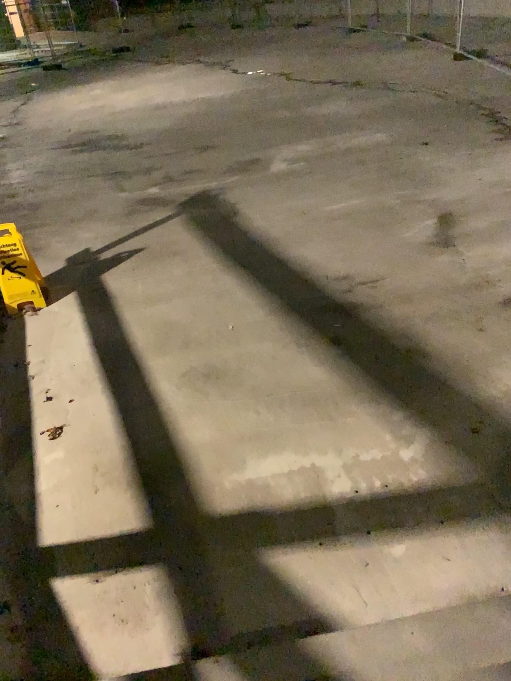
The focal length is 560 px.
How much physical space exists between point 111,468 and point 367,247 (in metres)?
2.74

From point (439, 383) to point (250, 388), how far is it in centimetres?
107

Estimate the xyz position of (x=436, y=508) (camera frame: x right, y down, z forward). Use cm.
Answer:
(81, 77, 249)

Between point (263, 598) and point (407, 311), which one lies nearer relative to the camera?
point (263, 598)

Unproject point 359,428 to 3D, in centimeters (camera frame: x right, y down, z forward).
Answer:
(55, 50, 294)

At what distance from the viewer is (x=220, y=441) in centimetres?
297

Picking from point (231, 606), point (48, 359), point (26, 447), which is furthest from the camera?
point (48, 359)

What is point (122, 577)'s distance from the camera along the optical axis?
2.37m

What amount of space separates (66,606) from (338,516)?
3.89 ft

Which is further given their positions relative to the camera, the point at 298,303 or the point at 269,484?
the point at 298,303

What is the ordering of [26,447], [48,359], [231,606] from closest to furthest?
1. [231,606]
2. [26,447]
3. [48,359]

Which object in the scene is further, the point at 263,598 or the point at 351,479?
the point at 351,479

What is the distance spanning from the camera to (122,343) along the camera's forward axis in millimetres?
3795

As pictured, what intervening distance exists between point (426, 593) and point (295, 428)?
1.06 meters

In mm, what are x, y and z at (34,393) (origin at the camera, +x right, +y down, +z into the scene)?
(-1336, 368, 3428)

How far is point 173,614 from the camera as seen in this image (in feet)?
7.21

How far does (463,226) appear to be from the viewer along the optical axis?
15.3 feet

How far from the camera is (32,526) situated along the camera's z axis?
103 inches

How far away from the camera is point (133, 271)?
4.63 metres

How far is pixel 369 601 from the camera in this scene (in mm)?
2152

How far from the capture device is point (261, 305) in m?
4.01

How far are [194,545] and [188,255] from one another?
282 centimetres

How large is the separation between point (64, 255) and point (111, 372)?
6.20 ft
